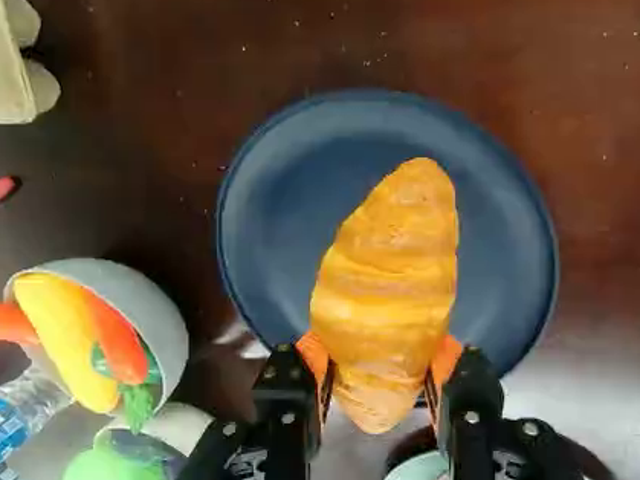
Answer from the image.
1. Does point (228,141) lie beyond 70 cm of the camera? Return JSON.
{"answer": false}
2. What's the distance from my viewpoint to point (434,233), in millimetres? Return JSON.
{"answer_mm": 130}
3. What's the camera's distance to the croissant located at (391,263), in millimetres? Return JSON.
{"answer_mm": 135}
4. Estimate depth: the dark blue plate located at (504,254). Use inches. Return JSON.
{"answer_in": 9}
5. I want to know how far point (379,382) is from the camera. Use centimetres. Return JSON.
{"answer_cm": 15}
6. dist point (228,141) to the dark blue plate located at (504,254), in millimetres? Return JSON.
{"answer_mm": 211}
